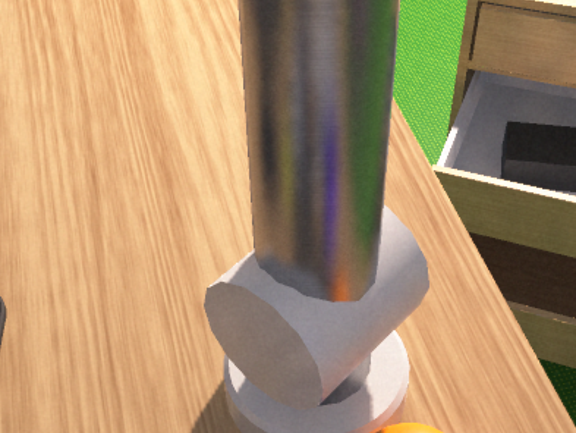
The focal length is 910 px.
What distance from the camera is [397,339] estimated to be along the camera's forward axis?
2.060ft

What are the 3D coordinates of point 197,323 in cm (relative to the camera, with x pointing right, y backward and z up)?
(-6.9, -68.3, -8.1)

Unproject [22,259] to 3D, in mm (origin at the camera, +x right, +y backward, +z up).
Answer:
(-218, -732, -35)

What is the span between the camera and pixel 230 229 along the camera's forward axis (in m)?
0.753

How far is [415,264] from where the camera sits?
555 mm

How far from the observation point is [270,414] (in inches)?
23.02

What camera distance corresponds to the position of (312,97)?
0.416 meters

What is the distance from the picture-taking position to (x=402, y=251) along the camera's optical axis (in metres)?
0.550

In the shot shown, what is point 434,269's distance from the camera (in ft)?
2.360

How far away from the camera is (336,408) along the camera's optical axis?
0.588 metres

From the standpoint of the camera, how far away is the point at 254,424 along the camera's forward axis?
585 mm
